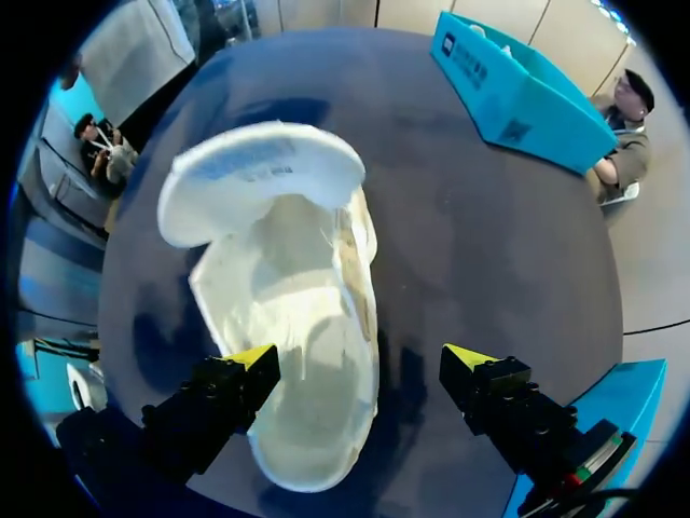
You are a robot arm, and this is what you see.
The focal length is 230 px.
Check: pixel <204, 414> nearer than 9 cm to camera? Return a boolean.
True
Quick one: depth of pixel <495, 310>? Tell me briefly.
20.7 cm, roughly.
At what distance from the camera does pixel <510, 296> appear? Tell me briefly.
Its depth is about 21.2 cm.
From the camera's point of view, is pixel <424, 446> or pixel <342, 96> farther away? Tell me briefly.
It would be pixel <342, 96>.
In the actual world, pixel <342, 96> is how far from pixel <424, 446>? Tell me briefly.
I'd say 46.7 cm.
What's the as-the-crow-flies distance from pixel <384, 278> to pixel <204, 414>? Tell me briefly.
Looks like 18.3 cm.
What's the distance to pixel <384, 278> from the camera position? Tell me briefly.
Roughly 21.1 cm.
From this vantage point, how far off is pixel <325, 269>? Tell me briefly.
About 18.6 cm.
